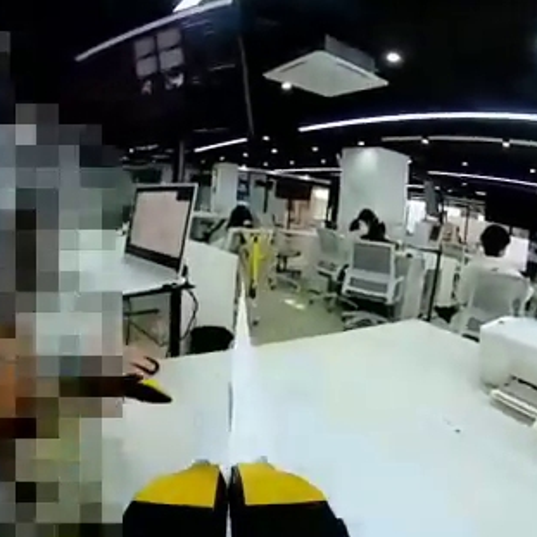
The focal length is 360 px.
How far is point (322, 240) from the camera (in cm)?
422.7
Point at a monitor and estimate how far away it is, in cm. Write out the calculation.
Location: (163, 206)
Endpoints: (152, 262), (167, 185)
Apparent size = sqrt((167 - 152)**2 + (262 - 185)**2) = 78 px
Physical size ~ 21.8 cm
Distance from the camera = focal length * physical size / apparent size = 360 * 21.8 / 78 = 100.6 cm
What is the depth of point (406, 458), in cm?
48.4
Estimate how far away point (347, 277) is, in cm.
333.4
